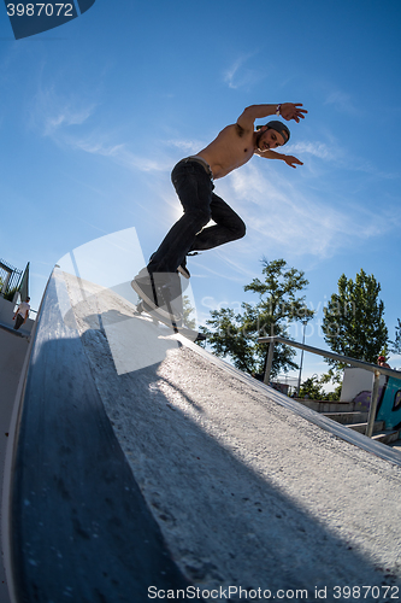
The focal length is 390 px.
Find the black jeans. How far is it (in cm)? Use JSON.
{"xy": [195, 218], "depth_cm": 275.5}
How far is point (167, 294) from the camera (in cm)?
277.3
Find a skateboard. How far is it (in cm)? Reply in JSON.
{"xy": [170, 322], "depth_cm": 285.7}
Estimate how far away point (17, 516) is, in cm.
91.2
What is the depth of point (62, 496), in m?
0.960
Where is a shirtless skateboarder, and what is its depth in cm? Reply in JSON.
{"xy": [208, 202], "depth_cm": 283.3}
